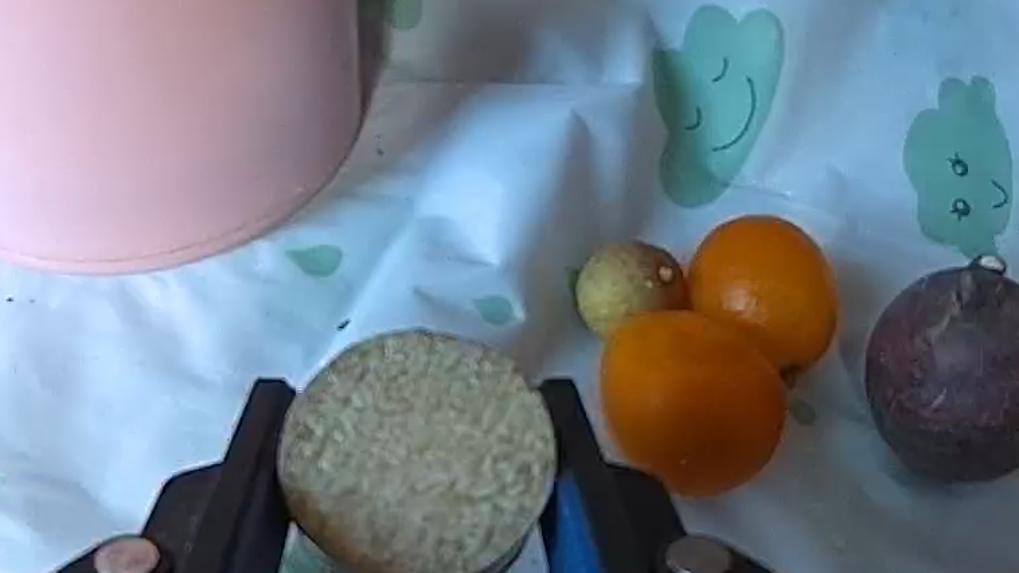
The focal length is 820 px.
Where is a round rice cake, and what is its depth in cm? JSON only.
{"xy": [417, 451], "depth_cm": 9.7}
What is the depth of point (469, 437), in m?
0.098
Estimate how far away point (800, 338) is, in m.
0.166
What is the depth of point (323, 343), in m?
0.183
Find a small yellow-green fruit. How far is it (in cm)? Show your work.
Position in the image: (625, 281)
Opposite edges: (576, 302), (679, 263)
Span in the image = √((679 − 576)² + (302 − 263)²) = 110 px
True span ≈ 2.5 cm
Distance = focal length × true span / span in the image = 820 × 2.5 / 110 = 18.6 cm
